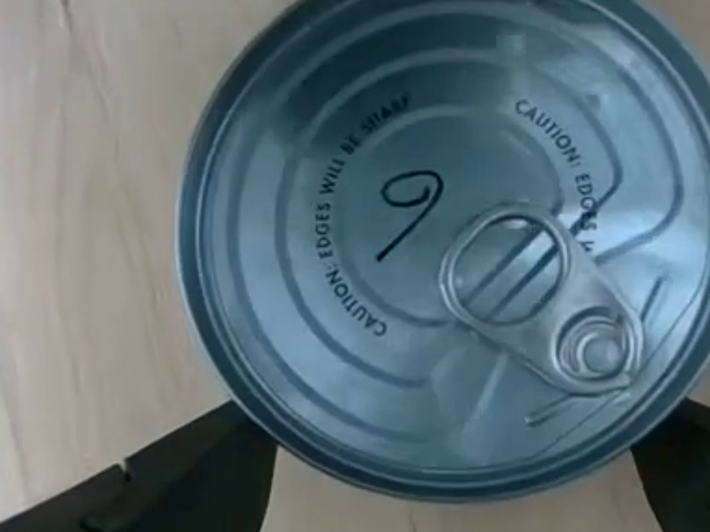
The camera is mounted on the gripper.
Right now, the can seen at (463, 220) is 1.7 inches from the gripper tips.
